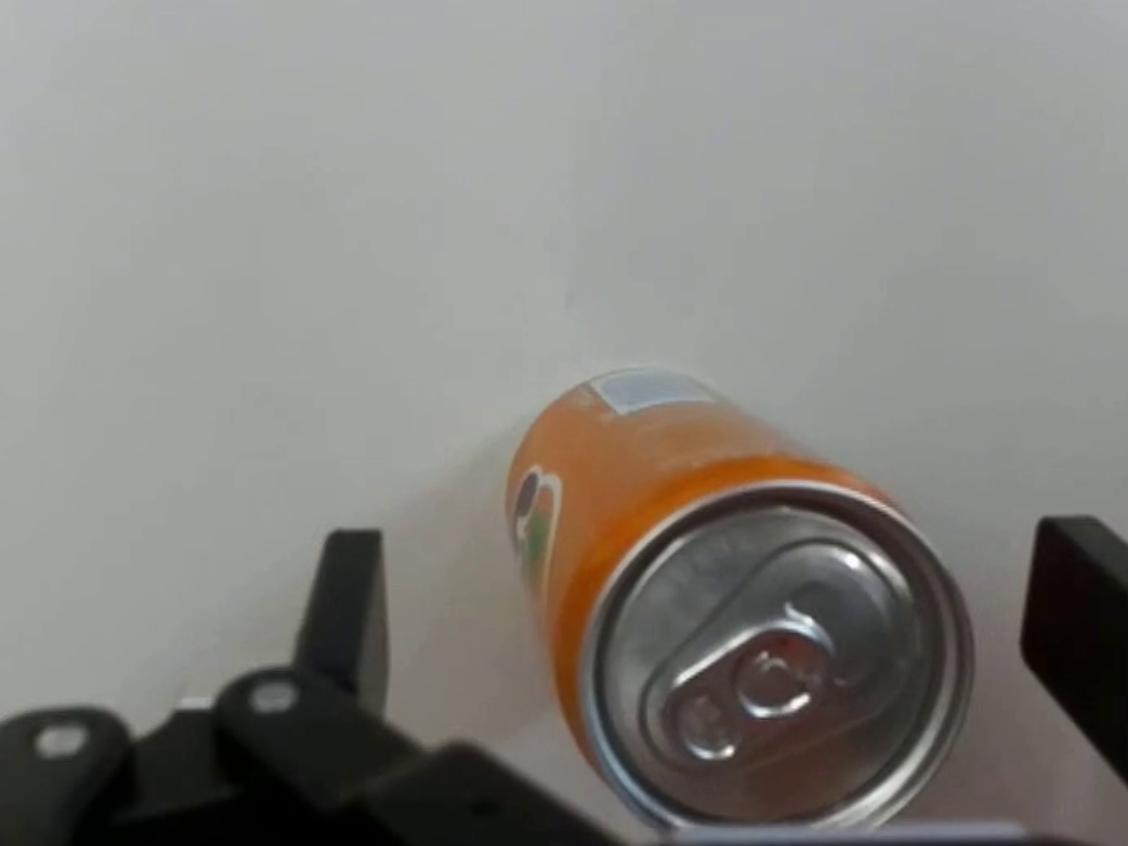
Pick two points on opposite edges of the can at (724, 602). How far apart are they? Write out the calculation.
Actual size ≈ 5.1 cm
Endpoints: (549, 654), (927, 544)
Size in pixels = √((927 − 549)² + (654 − 544)²) = 394 px
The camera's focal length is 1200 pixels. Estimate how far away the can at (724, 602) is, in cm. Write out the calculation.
Distance from the camera = focal length × actual size ÷ size in pixels = 1200 × 5.1 ÷ 394 = 15.5 cm
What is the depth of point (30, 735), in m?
0.107
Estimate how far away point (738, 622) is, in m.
0.154
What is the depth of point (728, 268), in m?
0.252
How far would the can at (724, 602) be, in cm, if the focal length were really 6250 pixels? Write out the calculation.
Distance from the camera = focal length × actual size ÷ size in pixels = 6250 × 5.1 ÷ 394 = 80.9 cm
